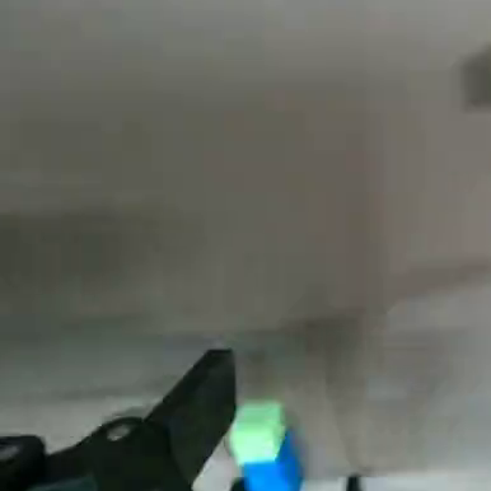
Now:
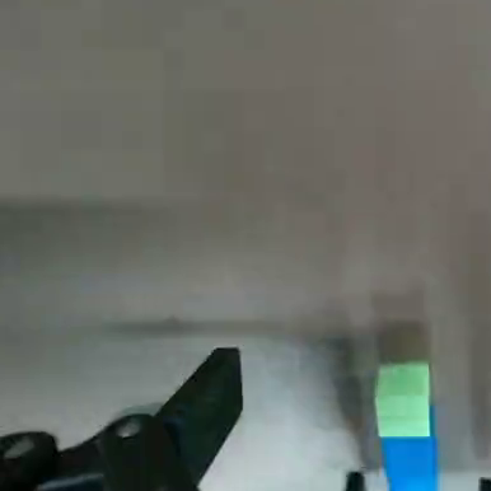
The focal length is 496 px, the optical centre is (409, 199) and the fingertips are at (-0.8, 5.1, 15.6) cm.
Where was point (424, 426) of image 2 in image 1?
[270, 453]
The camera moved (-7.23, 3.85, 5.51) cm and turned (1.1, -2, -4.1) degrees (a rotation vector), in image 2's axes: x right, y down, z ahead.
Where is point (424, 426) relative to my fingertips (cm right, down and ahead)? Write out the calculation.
Match in image 1: (270, 453)
Lens distortion: small
Without the rotation = (270, 453) rotated by (-1.1, 2, 4.1) degrees = (269, 453)
Parallax in x = 269 − 424 = -155 px
Pixels from centre = 269 − 409 = -140 px
Depth = (focal length × move right − pixels from centre × move ahead) ÷ parallax = (496 × (-7.23) − (-140) × 5.51) ÷ (-155) = (-3586.08 − (-771.4)) ÷ (-155) = -2814.68 ÷ (-155) = 18.2 cm
Right of the camera = (x − centre x) × depth ÷ focal length = (424 − 409) × 18.2 ÷ 496 = 0.6 cm
Down from the camera = (y − centre y) × depth ÷ focal length = (426 − 199) × 18.2 ÷ 496 = 8.3 cm
From the fingertips = (right, down, depth) − fingertips = (0.6, 8.3, 18.2) − (-0.8, 5.1, 15.6) = (1.4, 3.2, 2.6) cm
Would the fingertips close on that exact spot? no
